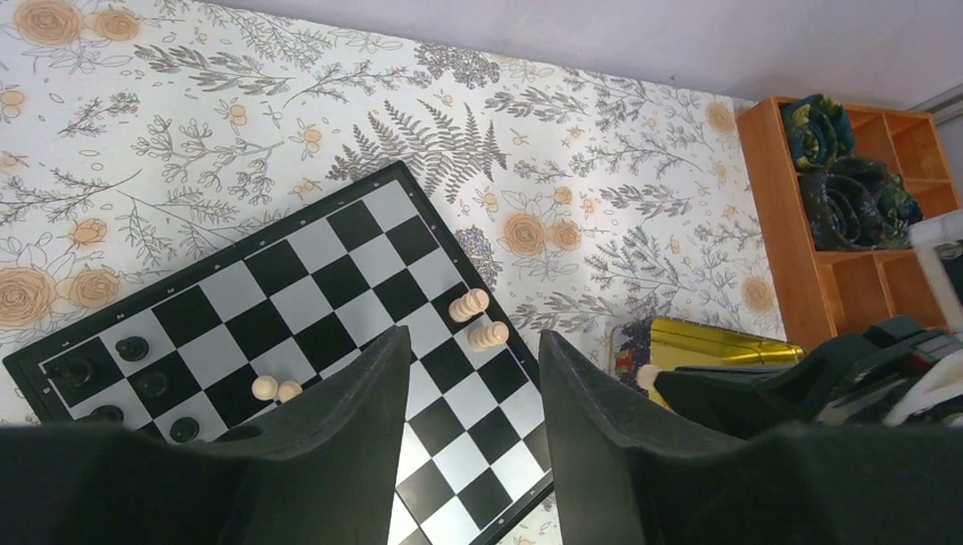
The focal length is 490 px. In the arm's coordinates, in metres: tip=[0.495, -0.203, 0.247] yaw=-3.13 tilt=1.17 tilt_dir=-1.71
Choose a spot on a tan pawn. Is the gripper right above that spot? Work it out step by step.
Tan pawn: at (490, 335)
Where the gripper would land: (378, 384)
Error right in the picture ≈ 0.066 m
Error up in the picture ≈ 0.031 m
Picture right, in the arm's axes = (cos(yaw), sin(yaw)) = (cos(-3.13), sin(-3.13)) = (-1.000, -0.012)
Picture up, in the arm's axes = (-sin(yaw), cos(yaw)) = (0.012, -1.000)
Move = error right × picture right + error up × picture up = 0.066 × (-1.000, -0.012) + 0.031 × (0.012, -1.000) = (-0.066, -0.032) m
Target = tip + move = (0.495, -0.203) + (-0.066, -0.032) = (0.429, -0.235) m
Distance to move = √((-0.066)² + (-0.032)²) = 0.073 m
Lined up (within 0.02 m)? 0.073 ≥ 0.02, so no
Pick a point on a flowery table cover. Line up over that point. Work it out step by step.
Flowery table cover: at (195, 114)
Where the gripper would land: (378, 384)
Error right in the picture ≈ -0.150 m
Error up in the picture ≈ 0.197 m
Picture right, in the arm's axes = (cos(yaw), sin(yaw)) = (cos(-3.13), sin(-3.13)) = (-1.000, -0.012)
Picture up, in the arm's axes = (-sin(yaw), cos(yaw)) = (0.012, -1.000)
Move = error right × picture right + error up × picture up = -0.150 × (-1.000, -0.012) + 0.197 × (0.012, -1.000) = (0.152, -0.195) m
Target = tip + move = (0.495, -0.203) + (0.152, -0.195) = (0.647, -0.398) m
Distance to move = √(0.152² + (-0.195)²) = 0.247 m
Lined up before moving (within 0.02 m)? 0.247 ≥ 0.02, so no
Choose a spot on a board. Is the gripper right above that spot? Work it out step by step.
Board: at (275, 309)
Where the gripper would land: (378, 384)
Error right in the picture ≈ -0.075 m
Error up in the picture ≈ 0.048 m
Picture right, in the arm's axes = (cos(yaw), sin(yaw)) = (cos(-3.13), sin(-3.13)) = (-1.000, -0.012)
Picture up, in the arm's axes = (-sin(yaw), cos(yaw)) = (0.012, -1.000)
Move = error right × picture right + error up × picture up = -0.075 × (-1.000, -0.012) + 0.048 × (0.012, -1.000) = (0.076, -0.047) m
Target = tip + move = (0.495, -0.203) + (0.076, -0.047) = (0.571, -0.250) m
Distance to move = √(0.076² + (-0.047)²) = 0.089 m
Lined up (within 0.02 m)? 0.089 ≥ 0.02, so no
